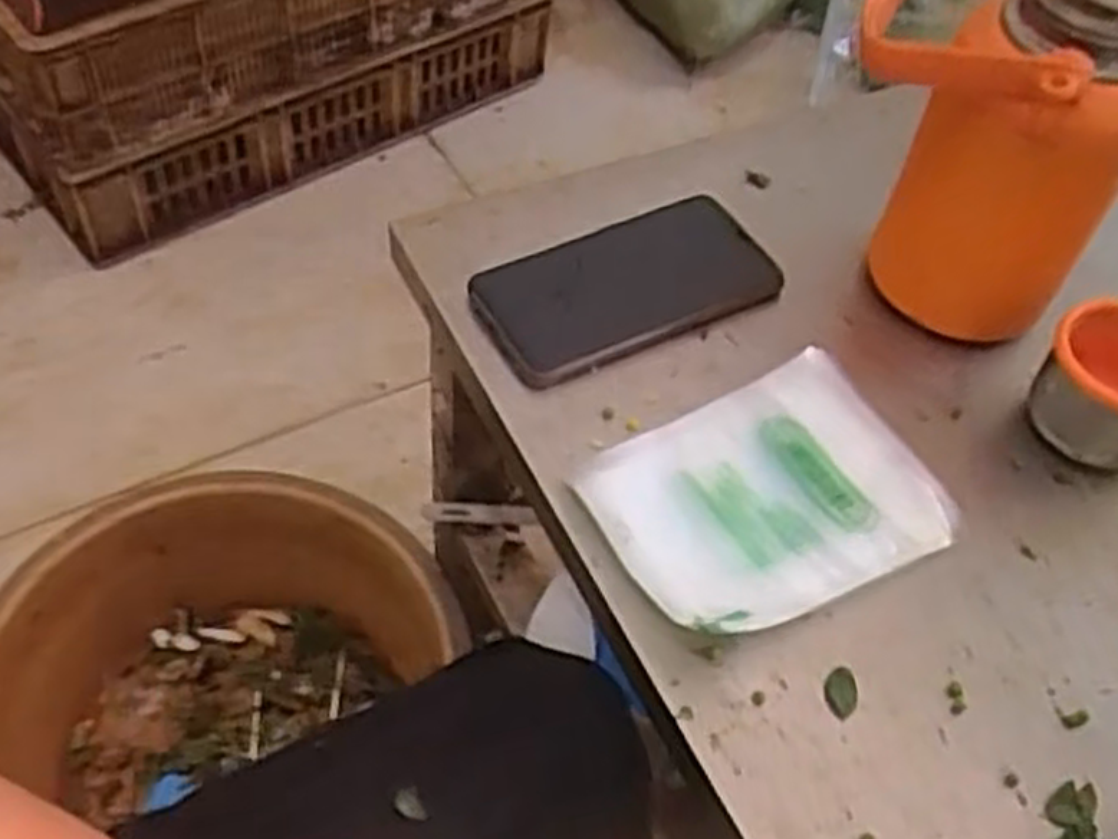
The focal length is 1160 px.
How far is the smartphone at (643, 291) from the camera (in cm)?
59.0
